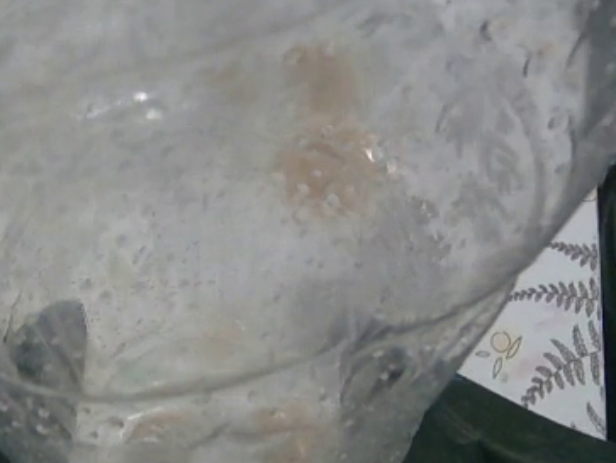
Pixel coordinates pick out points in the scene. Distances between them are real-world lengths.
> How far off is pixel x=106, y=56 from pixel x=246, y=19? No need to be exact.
~60 millimetres
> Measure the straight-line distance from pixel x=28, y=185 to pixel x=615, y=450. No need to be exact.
~209 millimetres
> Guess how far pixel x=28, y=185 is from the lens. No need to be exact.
~233 millimetres
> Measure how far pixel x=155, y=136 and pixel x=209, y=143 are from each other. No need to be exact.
~21 millimetres
